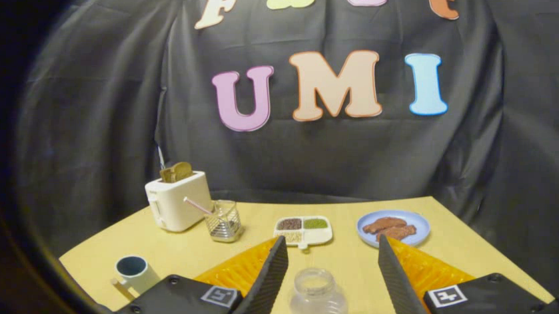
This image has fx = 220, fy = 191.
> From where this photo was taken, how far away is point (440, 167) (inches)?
About 27.4 inches from the camera.
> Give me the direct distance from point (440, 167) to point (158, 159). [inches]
Estimated: 55.6 inches.
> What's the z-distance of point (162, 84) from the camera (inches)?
Its depth is about 42.5 inches.
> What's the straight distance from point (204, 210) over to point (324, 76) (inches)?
~26.9 inches
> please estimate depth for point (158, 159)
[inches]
It's about 44.4 inches away.
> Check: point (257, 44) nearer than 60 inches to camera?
yep
